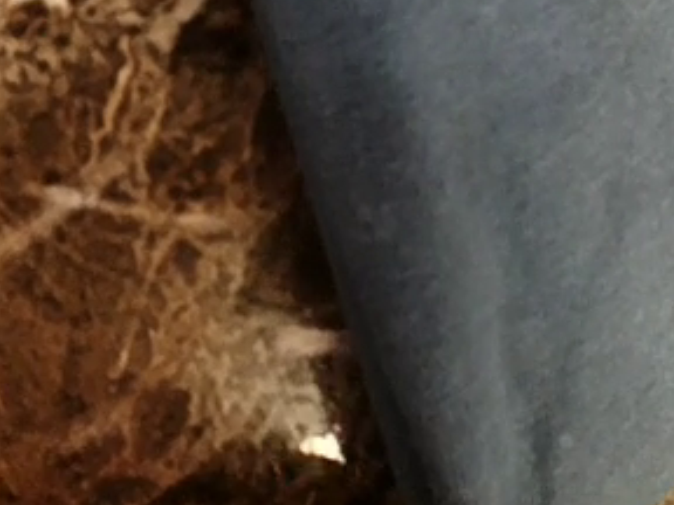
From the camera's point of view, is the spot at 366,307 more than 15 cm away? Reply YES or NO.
NO

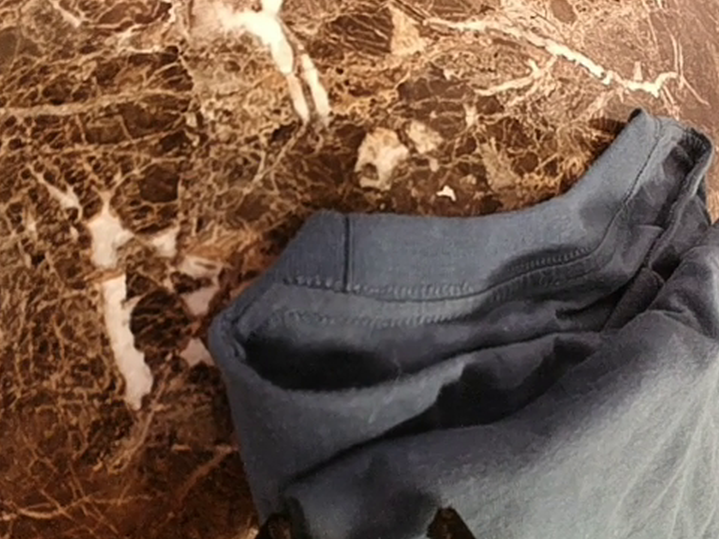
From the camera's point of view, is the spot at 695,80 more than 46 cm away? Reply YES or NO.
NO

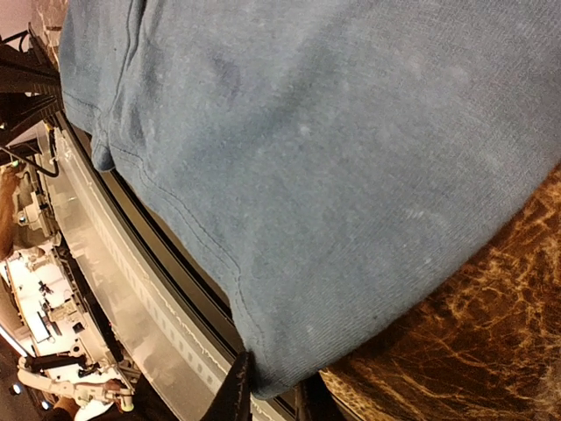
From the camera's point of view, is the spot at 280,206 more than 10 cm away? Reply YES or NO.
NO

